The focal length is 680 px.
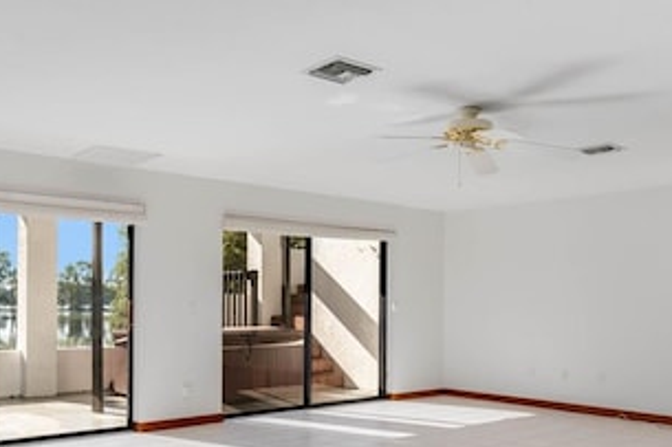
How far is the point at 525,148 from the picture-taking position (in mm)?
5594

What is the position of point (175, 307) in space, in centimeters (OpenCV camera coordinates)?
(-158, 83, 650)

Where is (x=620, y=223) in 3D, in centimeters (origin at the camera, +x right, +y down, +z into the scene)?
(309, 4, 761)

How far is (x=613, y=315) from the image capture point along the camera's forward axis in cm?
751

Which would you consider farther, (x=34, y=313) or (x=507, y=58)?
(x=34, y=313)

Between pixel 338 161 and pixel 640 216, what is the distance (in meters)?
3.53

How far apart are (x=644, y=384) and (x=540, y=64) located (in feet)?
15.8

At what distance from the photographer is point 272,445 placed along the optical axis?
5.68 metres

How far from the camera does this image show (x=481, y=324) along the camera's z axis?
8744 mm

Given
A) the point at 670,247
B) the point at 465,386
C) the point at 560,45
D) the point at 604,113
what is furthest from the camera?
the point at 465,386

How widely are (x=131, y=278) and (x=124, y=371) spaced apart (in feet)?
3.43

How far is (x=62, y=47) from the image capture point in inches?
135

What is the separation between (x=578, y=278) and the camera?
7.88 meters

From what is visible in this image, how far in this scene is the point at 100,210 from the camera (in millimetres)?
6008

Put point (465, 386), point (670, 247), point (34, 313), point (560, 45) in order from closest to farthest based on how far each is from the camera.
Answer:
point (560, 45), point (34, 313), point (670, 247), point (465, 386)

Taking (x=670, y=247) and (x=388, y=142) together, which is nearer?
(x=388, y=142)

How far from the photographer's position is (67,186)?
5.92 m

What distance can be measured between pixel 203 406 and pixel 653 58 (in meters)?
4.97

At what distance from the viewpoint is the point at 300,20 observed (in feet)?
10.3

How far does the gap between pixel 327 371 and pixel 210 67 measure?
19.3 feet

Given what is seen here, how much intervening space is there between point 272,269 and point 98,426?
10.9 ft

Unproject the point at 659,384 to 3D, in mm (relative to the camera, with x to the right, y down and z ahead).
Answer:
(3364, 1701, 7066)

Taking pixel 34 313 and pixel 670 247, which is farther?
pixel 670 247
